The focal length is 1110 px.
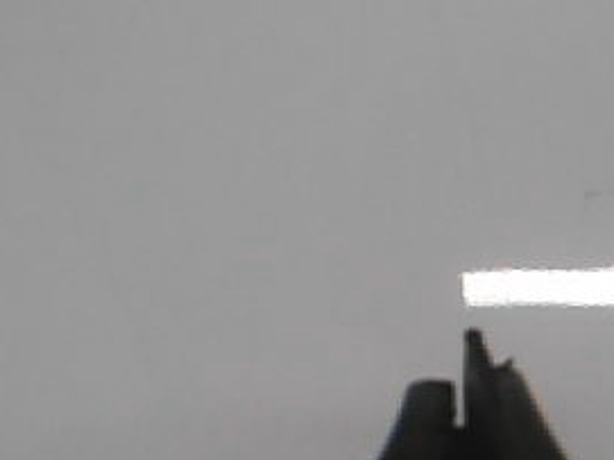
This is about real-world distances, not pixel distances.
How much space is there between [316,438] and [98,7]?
0.151 meters

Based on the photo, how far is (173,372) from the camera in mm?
346

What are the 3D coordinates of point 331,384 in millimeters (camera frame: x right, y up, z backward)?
(8, -45, -335)

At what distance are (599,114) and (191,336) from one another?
13.9 cm

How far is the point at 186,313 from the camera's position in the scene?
347 mm

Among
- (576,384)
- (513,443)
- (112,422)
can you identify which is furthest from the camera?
(112,422)

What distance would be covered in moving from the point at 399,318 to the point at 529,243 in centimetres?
4.4

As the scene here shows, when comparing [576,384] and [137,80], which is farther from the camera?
[137,80]

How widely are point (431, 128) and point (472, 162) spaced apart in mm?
16

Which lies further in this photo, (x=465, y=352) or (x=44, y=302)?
(x=44, y=302)

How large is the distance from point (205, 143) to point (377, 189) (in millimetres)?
56

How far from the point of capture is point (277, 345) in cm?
33.9

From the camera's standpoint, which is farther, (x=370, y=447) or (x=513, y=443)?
(x=370, y=447)

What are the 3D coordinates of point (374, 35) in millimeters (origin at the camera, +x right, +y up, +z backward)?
(21, 60, -342)

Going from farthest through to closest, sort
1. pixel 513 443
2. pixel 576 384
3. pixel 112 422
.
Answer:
1. pixel 112 422
2. pixel 576 384
3. pixel 513 443

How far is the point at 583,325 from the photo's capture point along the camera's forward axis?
12.56 inches

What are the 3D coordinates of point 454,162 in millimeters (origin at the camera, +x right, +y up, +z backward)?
(44, 20, -332)

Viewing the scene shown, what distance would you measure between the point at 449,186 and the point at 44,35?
5.48 inches

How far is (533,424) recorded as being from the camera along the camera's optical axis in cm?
9.8

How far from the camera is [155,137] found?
35.5 cm

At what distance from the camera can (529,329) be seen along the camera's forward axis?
32.2 cm

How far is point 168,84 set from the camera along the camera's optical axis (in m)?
0.355

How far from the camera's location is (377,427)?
330 mm
